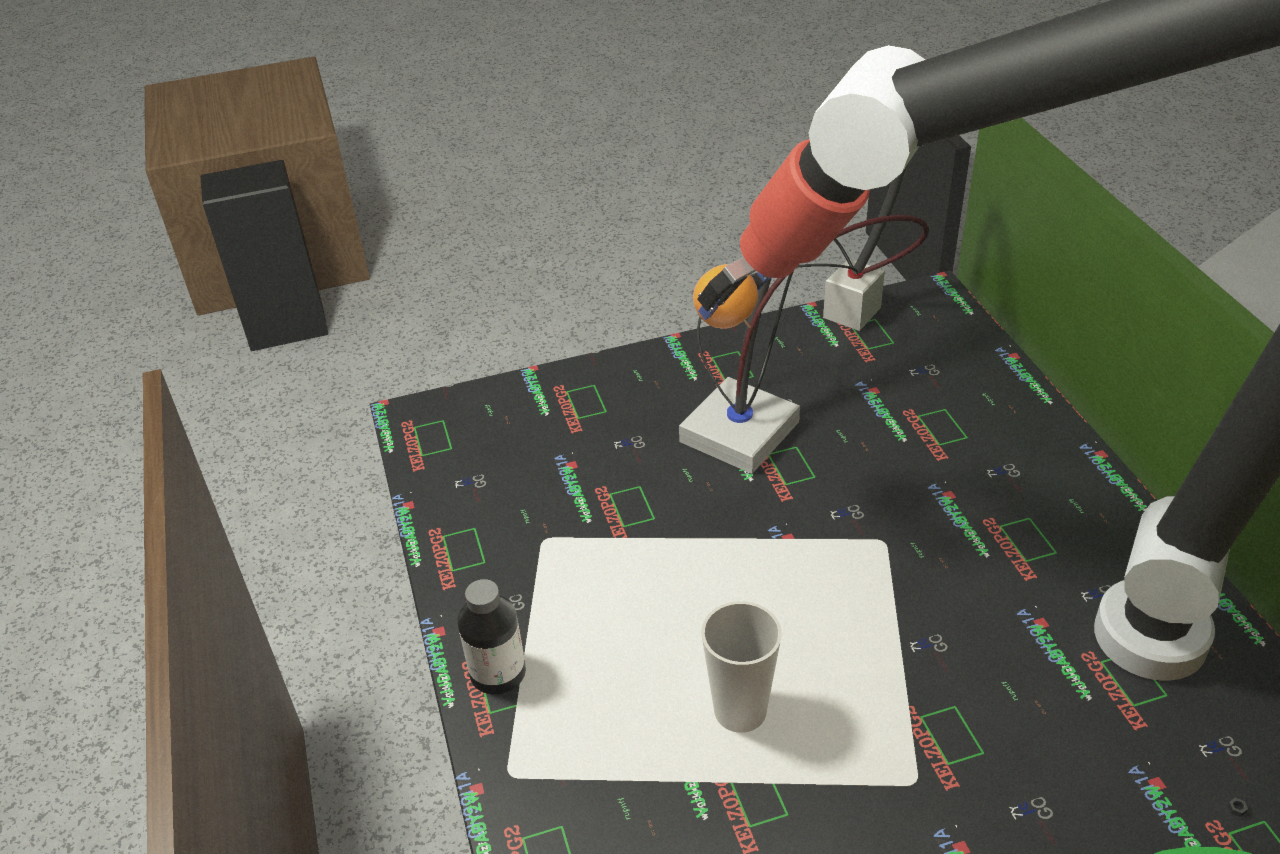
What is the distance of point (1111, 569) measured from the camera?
1.248 meters

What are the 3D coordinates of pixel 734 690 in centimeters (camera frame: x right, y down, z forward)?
(8.3, 23.0, 107.1)

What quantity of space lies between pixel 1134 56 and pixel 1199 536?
43.7cm

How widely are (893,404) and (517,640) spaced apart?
564mm

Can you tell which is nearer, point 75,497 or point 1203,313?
point 1203,313

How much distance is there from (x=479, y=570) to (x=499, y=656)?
0.561 ft

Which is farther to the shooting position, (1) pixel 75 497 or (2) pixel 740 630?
(1) pixel 75 497

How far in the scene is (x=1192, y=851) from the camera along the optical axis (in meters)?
1.001

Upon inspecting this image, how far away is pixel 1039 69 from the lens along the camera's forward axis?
0.839 meters

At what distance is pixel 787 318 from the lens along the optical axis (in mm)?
1588

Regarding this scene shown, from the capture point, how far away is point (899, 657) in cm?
117.8

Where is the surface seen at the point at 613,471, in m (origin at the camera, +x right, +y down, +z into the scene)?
(-0.030, 0.050, 1.390)

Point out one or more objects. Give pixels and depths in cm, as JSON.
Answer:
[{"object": "bottle", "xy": [491, 639], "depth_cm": 111.4}, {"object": "cup", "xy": [735, 680], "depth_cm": 105.9}]

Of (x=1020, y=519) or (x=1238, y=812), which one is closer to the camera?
(x=1238, y=812)

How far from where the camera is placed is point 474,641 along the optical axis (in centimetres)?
111.7

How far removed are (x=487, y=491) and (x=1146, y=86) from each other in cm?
261.9

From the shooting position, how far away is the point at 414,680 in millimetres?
1927

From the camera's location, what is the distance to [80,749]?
1860mm
